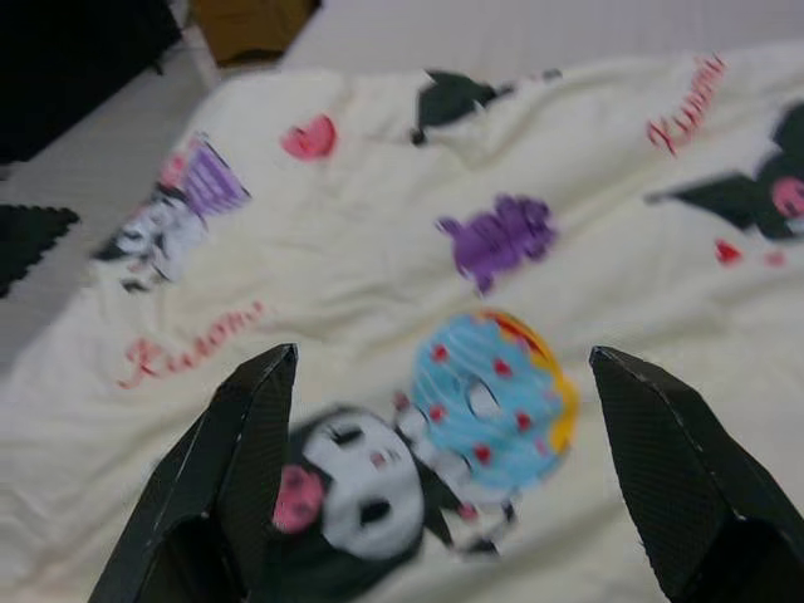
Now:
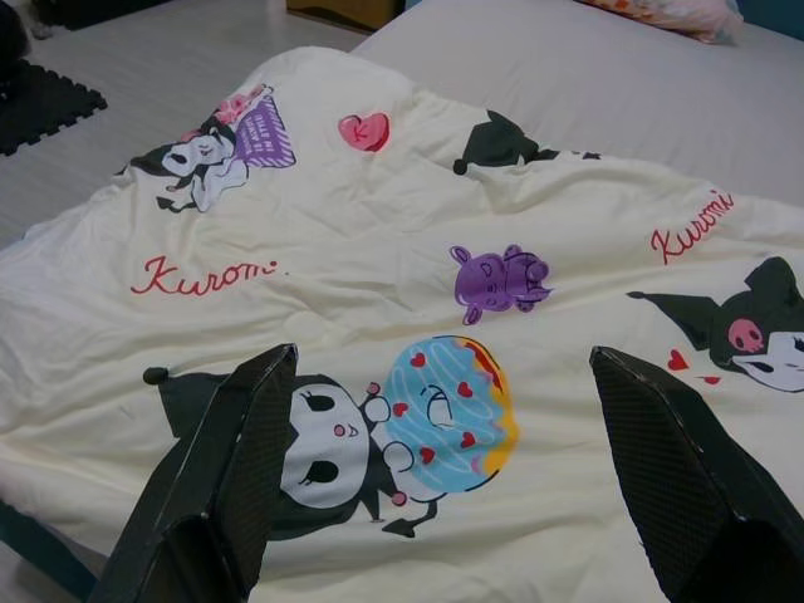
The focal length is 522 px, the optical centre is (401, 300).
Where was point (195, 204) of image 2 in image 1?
[161, 275]
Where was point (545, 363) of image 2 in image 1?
[580, 306]
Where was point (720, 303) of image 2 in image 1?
[751, 173]
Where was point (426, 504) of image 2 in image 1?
[499, 507]
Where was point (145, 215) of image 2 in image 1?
[114, 304]
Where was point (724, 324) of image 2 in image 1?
[764, 193]
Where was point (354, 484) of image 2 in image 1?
[413, 513]
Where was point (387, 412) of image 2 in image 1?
[424, 421]
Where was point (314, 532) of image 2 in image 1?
[384, 583]
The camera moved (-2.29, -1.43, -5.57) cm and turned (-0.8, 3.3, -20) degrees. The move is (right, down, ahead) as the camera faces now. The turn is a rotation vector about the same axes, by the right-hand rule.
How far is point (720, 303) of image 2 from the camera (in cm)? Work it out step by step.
Match in image 1: (751, 173)
Lens distortion: small
Corrected for the turn = (751, 173) rotated by (0.8, -3.3, 20) degrees = (732, 288)
Disparity in y = 288 − 303 = -15 px
Pixels from centre = 288 − 300 = -12 px
Depth = (focal length × move down − pixels from centre × move ahead) / disparity = (522 × (-1.43) − (-12) × (-5.57)) / (-15) = (-746.46 − 66.84) / (-15) = -813.3 / (-15) = 54.2 cm
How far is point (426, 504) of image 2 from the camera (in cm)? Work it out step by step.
Match in image 1: (499, 507)
Lens distortion: small
Corrected for the turn = (499, 507) rotated by (0.8, -3.3, 20) degrees = (394, 513)
Disparity in x = 394 − 426 = -32 px
Pixels from centre = 394 − 401 = -7 px
Depth = (focal length × move right − pixels from centre × move ahead) / disparity = (522 × (-2.29) − (-7) × (-5.57)) / (-32) = (-1195.38 − 38.99) / (-32) = -1234.37 / (-32) = 38.6 cm
